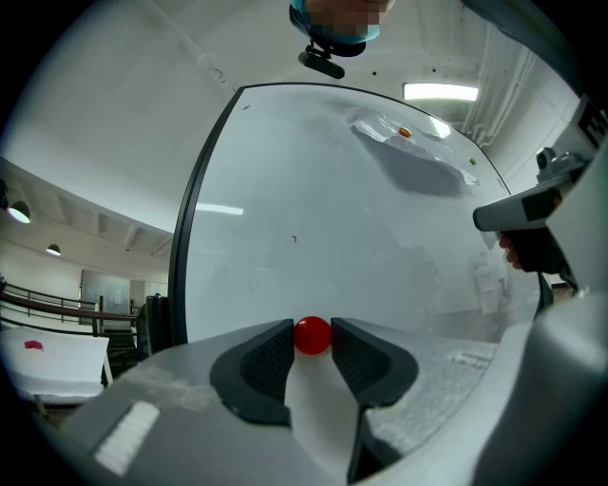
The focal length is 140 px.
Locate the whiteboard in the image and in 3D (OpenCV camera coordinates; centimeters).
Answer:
(313,219), at (0.6, -2.4, 13.9)

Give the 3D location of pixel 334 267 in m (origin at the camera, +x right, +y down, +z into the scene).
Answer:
(0.025, 0.021, 0.127)

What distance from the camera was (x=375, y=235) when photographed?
140 millimetres

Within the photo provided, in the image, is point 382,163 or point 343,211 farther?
point 382,163

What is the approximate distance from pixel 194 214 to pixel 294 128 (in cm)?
18.5

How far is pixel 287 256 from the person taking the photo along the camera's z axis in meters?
0.126

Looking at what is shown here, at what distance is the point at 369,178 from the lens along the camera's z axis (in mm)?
164

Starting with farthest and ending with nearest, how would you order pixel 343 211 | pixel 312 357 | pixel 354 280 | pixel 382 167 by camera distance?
1. pixel 382 167
2. pixel 343 211
3. pixel 354 280
4. pixel 312 357

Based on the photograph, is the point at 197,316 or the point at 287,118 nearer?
the point at 197,316

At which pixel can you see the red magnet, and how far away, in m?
(311,335), 0.100 m

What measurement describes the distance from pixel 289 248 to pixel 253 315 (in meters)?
0.066

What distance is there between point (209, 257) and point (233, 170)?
106mm

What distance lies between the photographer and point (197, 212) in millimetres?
128

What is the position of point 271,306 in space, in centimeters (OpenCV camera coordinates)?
(-2.9, 5.1, 11.1)

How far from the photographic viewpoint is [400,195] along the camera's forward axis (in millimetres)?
161

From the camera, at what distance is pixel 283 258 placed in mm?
125

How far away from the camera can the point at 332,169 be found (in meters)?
0.162

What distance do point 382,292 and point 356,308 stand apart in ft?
0.100

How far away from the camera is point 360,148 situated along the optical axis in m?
0.182
